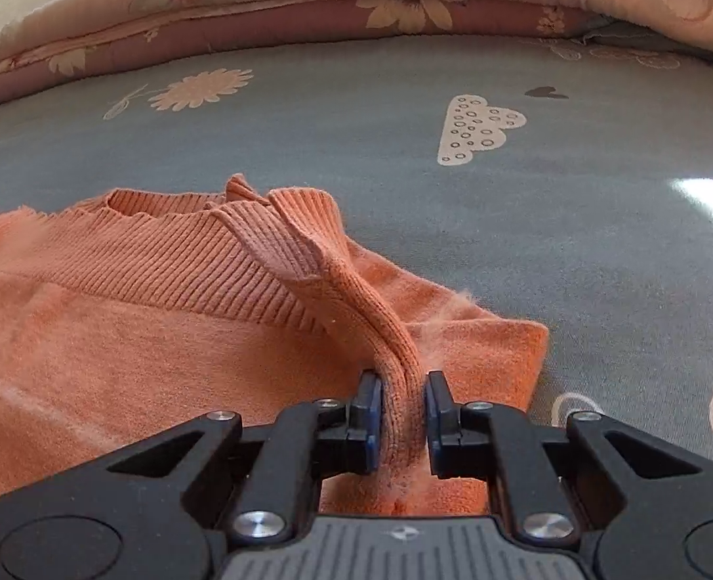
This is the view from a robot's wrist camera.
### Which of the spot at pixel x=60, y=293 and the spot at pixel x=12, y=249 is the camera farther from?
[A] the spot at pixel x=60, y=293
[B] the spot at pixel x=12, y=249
B

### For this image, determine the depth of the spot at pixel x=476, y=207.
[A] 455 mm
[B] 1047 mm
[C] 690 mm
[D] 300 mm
D

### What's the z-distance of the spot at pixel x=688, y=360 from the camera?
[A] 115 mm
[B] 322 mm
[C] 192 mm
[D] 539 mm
C

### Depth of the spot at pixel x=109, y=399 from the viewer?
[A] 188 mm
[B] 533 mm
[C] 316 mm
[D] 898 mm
A

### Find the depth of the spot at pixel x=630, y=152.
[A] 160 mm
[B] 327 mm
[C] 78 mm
B

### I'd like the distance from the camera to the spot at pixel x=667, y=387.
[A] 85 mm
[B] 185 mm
B

